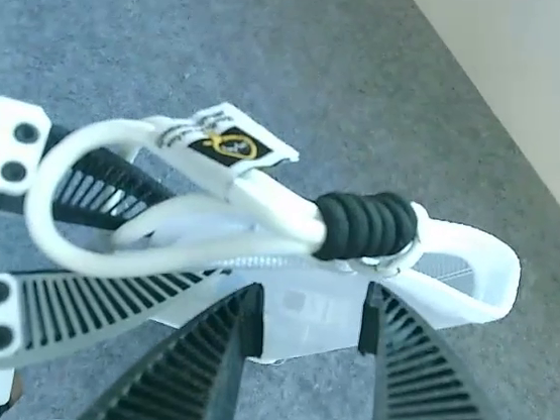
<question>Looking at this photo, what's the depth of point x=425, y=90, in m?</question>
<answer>0.497</answer>
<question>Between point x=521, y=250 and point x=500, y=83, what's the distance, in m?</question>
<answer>0.195</answer>
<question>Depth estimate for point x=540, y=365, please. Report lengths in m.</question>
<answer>0.376</answer>
